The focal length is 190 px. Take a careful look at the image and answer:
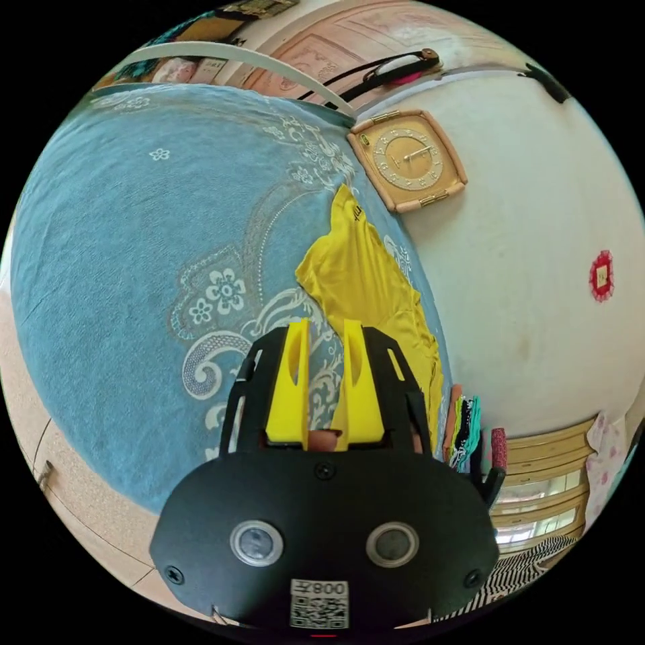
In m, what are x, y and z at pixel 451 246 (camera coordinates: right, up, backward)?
(0.721, 0.468, -0.891)

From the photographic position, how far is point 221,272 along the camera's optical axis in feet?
0.668

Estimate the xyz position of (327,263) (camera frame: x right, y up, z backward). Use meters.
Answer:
(0.002, 0.117, -0.331)

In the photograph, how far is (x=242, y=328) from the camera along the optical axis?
0.709 ft

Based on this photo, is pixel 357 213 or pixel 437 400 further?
pixel 437 400

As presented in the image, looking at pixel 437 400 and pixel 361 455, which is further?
pixel 437 400

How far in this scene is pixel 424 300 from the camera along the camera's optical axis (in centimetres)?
90.0

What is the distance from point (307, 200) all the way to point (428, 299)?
890 mm

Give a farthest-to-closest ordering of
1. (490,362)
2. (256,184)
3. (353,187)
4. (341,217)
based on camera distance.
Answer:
(490,362)
(353,187)
(341,217)
(256,184)

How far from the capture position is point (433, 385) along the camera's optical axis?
0.815 m

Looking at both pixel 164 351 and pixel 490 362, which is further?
pixel 490 362

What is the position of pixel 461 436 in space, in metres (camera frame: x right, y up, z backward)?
(0.923, -0.740, -0.957)

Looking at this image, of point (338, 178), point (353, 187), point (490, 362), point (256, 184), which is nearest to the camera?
point (256, 184)

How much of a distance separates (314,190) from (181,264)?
351mm

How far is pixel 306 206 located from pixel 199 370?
355mm

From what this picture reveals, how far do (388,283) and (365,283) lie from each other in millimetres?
140

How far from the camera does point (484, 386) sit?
1.304m

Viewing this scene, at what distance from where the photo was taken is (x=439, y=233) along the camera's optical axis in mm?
888

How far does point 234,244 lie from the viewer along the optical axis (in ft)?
0.721

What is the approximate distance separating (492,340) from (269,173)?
1.584 meters

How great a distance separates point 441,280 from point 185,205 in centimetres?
126.3

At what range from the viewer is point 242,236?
0.231 metres

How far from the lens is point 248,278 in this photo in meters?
0.231
